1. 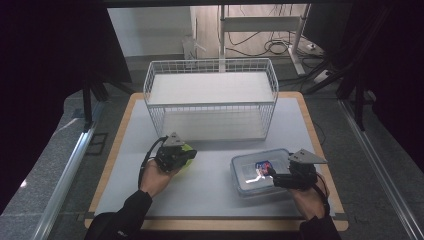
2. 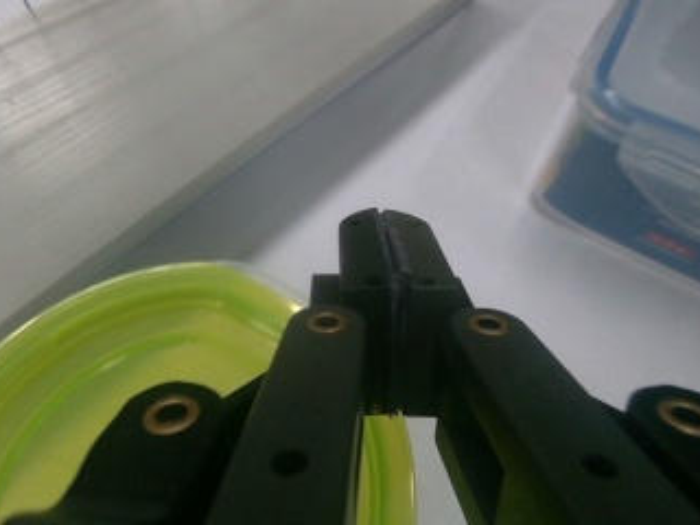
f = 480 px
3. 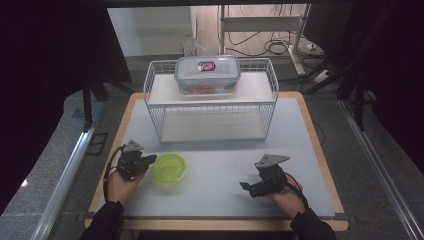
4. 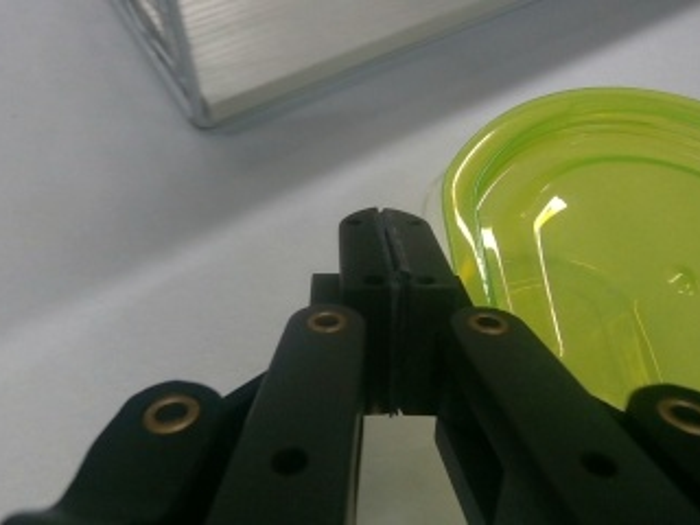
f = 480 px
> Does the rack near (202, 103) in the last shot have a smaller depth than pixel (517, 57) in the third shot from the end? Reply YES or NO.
YES.
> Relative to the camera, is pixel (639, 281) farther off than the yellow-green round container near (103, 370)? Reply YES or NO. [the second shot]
YES.
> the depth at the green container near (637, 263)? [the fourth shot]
16.4 cm.
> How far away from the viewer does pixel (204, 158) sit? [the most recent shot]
17.3 cm.
